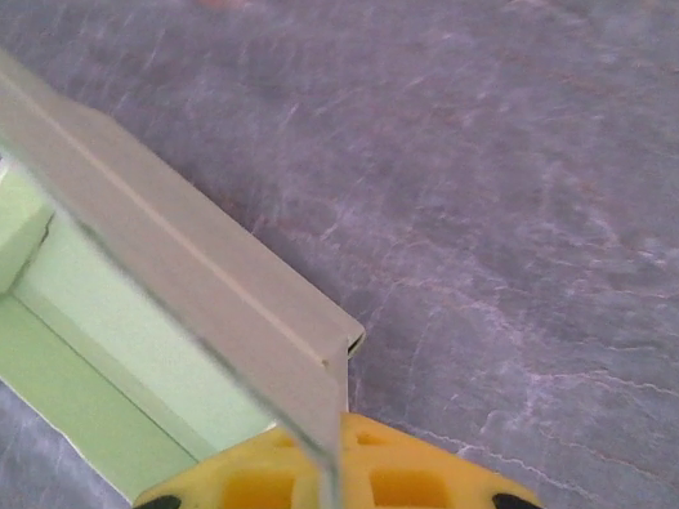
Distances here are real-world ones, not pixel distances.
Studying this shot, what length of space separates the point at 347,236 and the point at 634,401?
147 millimetres

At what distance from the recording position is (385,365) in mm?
231

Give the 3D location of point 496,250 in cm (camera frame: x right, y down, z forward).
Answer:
(7.3, -0.2, 23.4)

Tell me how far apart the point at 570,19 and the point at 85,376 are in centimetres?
28.1

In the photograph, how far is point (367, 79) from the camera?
24.6 centimetres

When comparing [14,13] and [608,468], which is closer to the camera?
[608,468]

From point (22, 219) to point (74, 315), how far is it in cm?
4.7

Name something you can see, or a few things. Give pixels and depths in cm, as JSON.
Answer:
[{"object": "paper box", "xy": [108, 331], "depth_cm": 22.4}]

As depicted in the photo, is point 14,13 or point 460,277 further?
point 14,13

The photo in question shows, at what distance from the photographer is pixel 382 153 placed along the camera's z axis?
0.242m

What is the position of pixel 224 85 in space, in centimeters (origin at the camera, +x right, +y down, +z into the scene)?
(-5.7, -8.5, 25.0)

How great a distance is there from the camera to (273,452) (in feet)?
0.247

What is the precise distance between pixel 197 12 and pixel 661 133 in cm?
23.5

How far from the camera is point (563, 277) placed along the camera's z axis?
0.757 ft

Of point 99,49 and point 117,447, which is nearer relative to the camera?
point 117,447

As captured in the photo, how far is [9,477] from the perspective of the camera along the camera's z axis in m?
0.235

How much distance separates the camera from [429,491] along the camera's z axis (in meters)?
0.072

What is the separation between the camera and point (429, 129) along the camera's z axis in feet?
0.793
